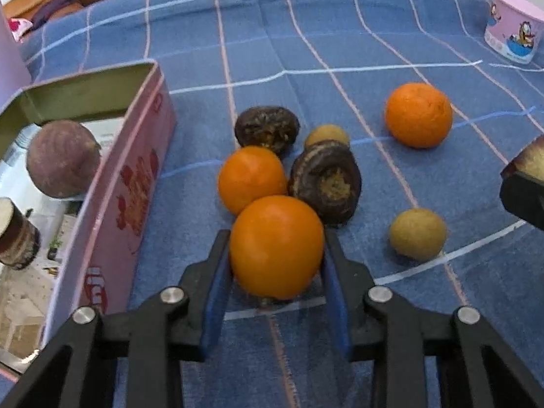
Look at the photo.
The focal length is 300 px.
### How far should the jaws open to grab the orange at [278, 233]? Measure in cm.
About 3.3 cm.

### Which of the pink tin at [517, 43] and the orange at [278, 233] is the camera farther from?
Probably the pink tin.

### What's the as-the-crow-flies distance from the orange at [278, 233] to the pink tin at [517, 43]? Measure in cm.
I'd say 43.0 cm.

